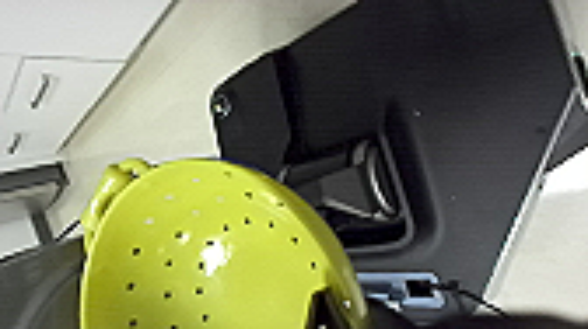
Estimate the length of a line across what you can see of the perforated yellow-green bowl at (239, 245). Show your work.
True size ≈ 12.0 cm
Endpoints: (89, 245), (341, 245)
Size in the image = 341 - 89 = 252 px
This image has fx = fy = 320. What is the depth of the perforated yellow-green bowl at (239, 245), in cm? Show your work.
Distance from the camera = focal length * true size / size in the image = 320 * 12.0 / 252 = 15.2 cm
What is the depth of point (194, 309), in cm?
16.3
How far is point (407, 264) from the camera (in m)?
0.474
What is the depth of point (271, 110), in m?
0.658
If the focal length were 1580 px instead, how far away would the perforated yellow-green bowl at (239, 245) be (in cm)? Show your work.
Distance from the camera = focal length * true size / size in the image = 1580 * 12.0 / 252 = 75.2 cm
